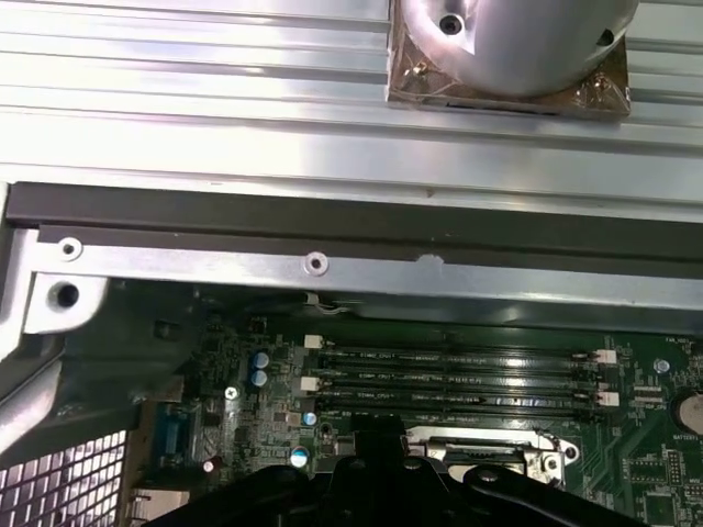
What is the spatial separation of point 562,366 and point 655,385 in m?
0.053

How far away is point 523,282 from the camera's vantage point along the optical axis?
89mm

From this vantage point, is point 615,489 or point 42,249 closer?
point 42,249

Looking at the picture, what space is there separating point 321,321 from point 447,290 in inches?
5.98

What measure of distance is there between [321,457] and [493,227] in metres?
0.174

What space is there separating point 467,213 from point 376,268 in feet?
0.073

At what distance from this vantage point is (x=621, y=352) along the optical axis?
0.777 ft

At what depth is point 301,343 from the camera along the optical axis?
0.769ft

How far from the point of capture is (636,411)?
0.756 ft

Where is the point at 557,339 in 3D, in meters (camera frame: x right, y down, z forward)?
(0.113, 0.039, 0.236)

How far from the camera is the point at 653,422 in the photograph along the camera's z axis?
9.04 inches

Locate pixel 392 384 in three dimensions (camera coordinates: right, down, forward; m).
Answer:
(0.022, 0.061, 0.230)

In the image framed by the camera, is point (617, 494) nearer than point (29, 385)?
No

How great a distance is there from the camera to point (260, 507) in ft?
0.322

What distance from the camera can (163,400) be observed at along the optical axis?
204 millimetres

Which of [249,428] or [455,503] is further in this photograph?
[249,428]

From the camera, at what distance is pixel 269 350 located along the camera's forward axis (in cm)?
23.3

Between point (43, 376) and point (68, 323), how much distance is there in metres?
0.021

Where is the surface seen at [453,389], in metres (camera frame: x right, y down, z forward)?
(0.054, 0.064, 0.230)

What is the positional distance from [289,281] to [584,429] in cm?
21.2

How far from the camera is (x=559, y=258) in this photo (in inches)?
3.54
